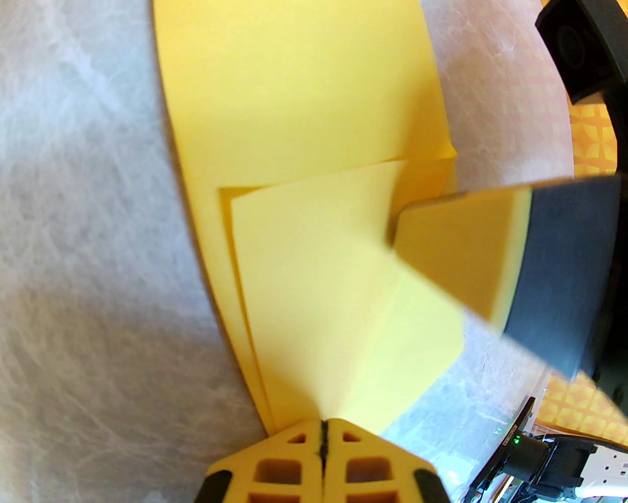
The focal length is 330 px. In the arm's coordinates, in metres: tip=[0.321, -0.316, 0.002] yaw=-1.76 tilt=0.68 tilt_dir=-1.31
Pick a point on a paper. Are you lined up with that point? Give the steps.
Paper: at (327, 289)
Spot straight below the gripper: (295, 416)
Offset right in the image ~ 0.005 m
Offset up in the image ~ 0.041 m
Image right, in the arm's axes = (cos(yaw), sin(yaw)) = (cos(-1.76), sin(-1.76)) = (-0.188, -0.982)
Image up, in the arm's axes = (-sin(yaw), cos(yaw)) = (0.982, -0.188)
Move = offset right * image right + offset up * image up = 0.005 * (-0.188, -0.982) + 0.041 * (0.982, -0.188) = (0.039, -0.013) m
Target = tip + move = (0.321, -0.316) + (0.039, -0.013) = (0.360, -0.329) m
Distance to move = sqrt(0.039**2 + (-0.013)**2) = 0.041 m
Lined up (within 0.02 m)? 0.041 >= 0.02, so no
